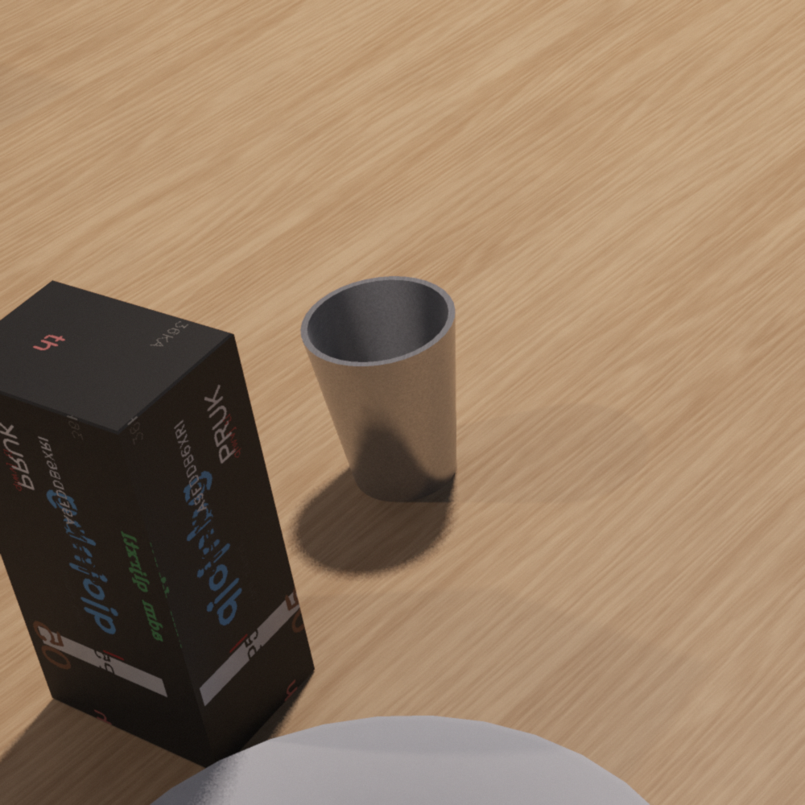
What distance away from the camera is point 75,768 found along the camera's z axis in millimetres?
769

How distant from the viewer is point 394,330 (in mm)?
879

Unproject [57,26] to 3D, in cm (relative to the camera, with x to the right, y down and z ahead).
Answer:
(-24.3, -26.5, 134.8)

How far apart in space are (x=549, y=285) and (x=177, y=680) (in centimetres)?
35.4

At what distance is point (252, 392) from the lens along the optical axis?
959 mm

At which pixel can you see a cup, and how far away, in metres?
(390, 396), 0.827 metres

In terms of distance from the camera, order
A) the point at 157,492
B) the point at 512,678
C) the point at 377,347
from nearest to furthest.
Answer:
the point at 157,492
the point at 512,678
the point at 377,347

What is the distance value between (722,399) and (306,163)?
0.346 m

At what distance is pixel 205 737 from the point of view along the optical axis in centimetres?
74.3

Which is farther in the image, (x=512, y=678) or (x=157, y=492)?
(x=512, y=678)

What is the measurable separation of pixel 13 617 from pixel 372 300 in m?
0.214

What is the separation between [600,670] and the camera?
77.0 cm

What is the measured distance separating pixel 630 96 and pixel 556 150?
0.235 feet

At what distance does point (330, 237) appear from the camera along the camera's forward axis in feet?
3.501

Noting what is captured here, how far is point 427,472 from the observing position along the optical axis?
0.864 meters

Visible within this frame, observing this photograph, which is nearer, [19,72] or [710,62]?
[710,62]

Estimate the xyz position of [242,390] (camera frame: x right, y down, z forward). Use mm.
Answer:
(-59, -4, 705)

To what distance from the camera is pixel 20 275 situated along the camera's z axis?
42.62 inches
